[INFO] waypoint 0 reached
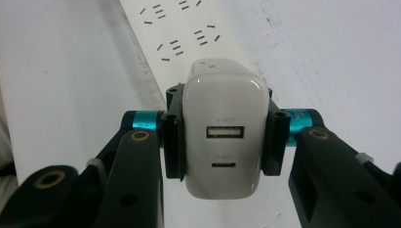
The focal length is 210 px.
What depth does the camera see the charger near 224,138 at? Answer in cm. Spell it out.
eight centimetres

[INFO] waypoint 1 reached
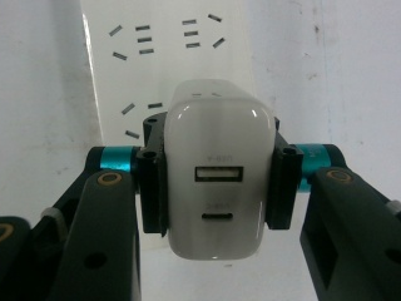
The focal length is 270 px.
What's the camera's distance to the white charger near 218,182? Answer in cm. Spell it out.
eight centimetres

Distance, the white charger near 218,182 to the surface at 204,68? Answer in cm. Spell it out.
nine centimetres

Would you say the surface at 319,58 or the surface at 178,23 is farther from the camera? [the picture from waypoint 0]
the surface at 319,58

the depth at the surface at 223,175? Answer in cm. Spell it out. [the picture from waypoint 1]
eight centimetres

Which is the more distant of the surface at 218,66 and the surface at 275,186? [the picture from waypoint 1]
the surface at 218,66

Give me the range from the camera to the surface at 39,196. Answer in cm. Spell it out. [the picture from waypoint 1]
sixteen centimetres

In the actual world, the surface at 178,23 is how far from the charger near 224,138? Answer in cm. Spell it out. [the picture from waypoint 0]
sixteen centimetres

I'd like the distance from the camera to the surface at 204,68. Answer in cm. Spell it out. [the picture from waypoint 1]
fifteen centimetres

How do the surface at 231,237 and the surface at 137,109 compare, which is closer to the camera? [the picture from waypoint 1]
the surface at 231,237

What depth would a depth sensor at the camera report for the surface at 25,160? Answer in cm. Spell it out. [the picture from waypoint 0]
twenty centimetres

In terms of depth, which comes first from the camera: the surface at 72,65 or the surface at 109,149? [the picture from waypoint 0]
the surface at 109,149

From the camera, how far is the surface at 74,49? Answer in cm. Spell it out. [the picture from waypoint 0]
twenty-three centimetres

